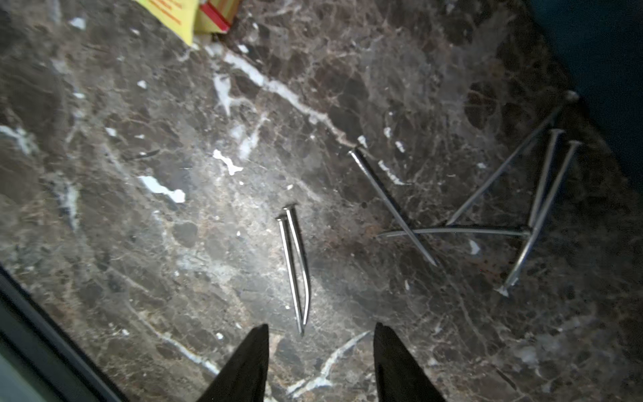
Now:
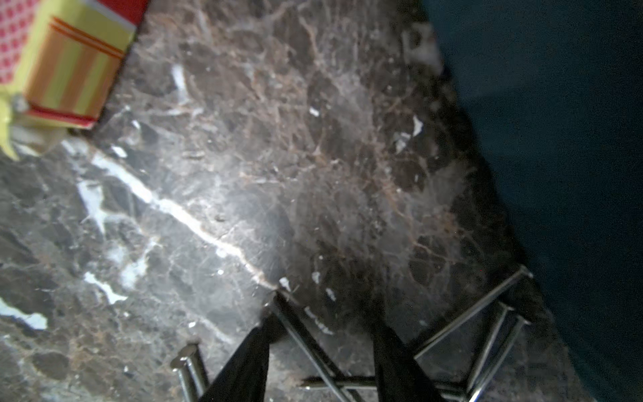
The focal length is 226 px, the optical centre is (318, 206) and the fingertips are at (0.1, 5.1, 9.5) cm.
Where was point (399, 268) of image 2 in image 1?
[456, 115]
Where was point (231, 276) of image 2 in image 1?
[320, 140]
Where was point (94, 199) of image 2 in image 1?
[224, 88]
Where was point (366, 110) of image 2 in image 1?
out of view
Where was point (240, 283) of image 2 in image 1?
[327, 145]
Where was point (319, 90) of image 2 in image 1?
out of view
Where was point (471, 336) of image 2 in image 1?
[528, 175]
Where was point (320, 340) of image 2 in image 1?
[392, 191]
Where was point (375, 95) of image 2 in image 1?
out of view
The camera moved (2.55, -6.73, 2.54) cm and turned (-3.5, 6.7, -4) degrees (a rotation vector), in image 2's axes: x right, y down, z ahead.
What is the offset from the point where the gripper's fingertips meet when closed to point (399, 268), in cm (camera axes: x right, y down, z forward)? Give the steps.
In image 1: (456, 115)
Lens distortion: small
Corrected for the turn = (456, 115) rotated by (3.5, -6.7, 4) degrees = (431, 114)
Shift in y = 114 - 268 = -154 px
Pixels from centre = 114 - 206 = -92 px
Depth = (focal length * move down - pixels from centre * move ahead) / shift = (226 * (-6.73) - (-92) * 2.54) / (-154) = (-1520.98 - (-233.68)) / (-154) = -1287.3 / (-154) = 8.4 cm
Right of the camera = (x - centre x) * depth / focal length = (399 - 318) * 8.4 / 226 = 3.0 cm
Down from the camera = (y - centre y) * depth / focal length = (268 - 206) * 8.4 / 226 = 2.3 cm
Offset = (right, down, depth) - fingertips = (3.0, 2.3, 8.4) - (0.1, 5.1, 9.5) = (2.9, -2.8, -1.1) cm
Between the fingers? no
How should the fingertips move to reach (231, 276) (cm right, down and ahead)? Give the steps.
In image 1: (320, 140)
Lens distortion: small
Corrected for the turn = (320, 140) rotated by (3.5, -6.7, 4) degrees = (298, 124)
Shift in y = 124 - 276 = -152 px
Pixels from centre = 124 - 206 = -82 px
Depth = (focal length * move down - pixels from centre * move ahead) / shift = (226 * (-6.73) - (-82) * 2.54) / (-152) = (-1520.98 - (-208.28)) / (-152) = -1312.7 / (-152) = 8.6 cm
Right of the camera ~ -3.3 cm
Down from the camera ~ 2.5 cm
Offset = (right, down, depth) - fingertips = (-3.3, 2.5, 8.6) - (0.1, 5.1, 9.5) = (-3.4, -2.6, -0.9) cm
Between the fingers? no
